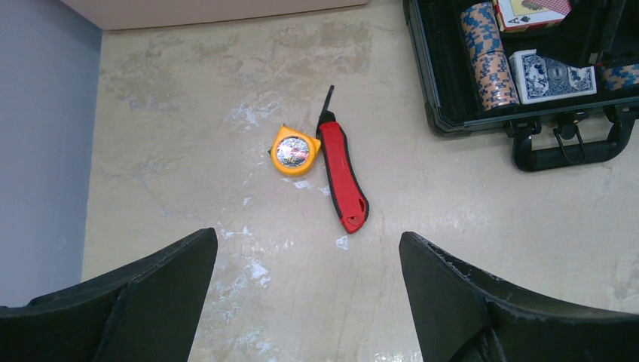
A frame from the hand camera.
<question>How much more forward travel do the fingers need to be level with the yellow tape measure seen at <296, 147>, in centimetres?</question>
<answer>The yellow tape measure seen at <296, 147>: 22.4 cm.</answer>
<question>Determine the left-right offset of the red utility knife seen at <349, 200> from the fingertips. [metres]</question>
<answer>Approximately 0.038 m to the right.</answer>
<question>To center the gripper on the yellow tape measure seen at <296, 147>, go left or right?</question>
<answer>My answer: left.</answer>
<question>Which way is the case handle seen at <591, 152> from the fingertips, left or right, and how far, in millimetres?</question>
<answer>330 mm to the right, approximately.</answer>
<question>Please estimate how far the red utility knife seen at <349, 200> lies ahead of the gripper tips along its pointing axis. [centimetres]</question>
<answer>The red utility knife seen at <349, 200>: 16.6 cm.</answer>
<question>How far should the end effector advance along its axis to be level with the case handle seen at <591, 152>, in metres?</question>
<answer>0.205 m more.</answer>
